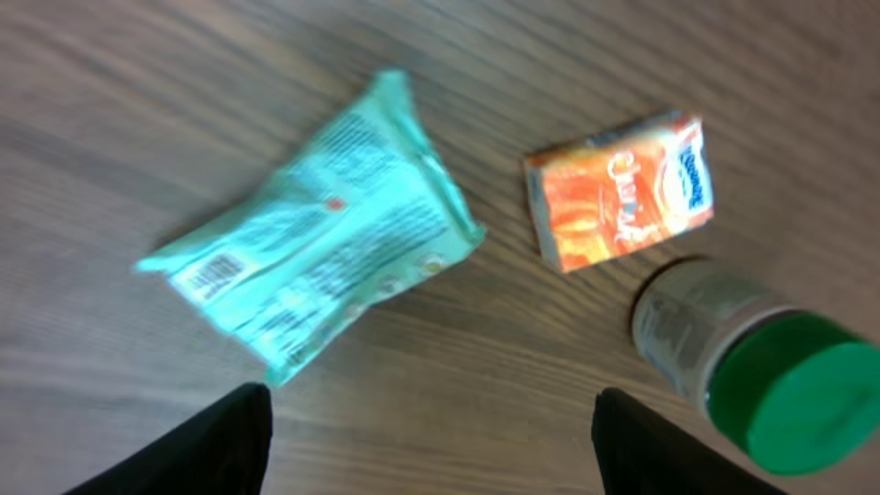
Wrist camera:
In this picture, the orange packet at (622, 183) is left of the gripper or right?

Right

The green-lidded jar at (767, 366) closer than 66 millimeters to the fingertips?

No

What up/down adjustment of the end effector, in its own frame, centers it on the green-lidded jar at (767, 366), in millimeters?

Down: 42 millimeters

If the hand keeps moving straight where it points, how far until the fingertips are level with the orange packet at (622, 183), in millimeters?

110 millimeters

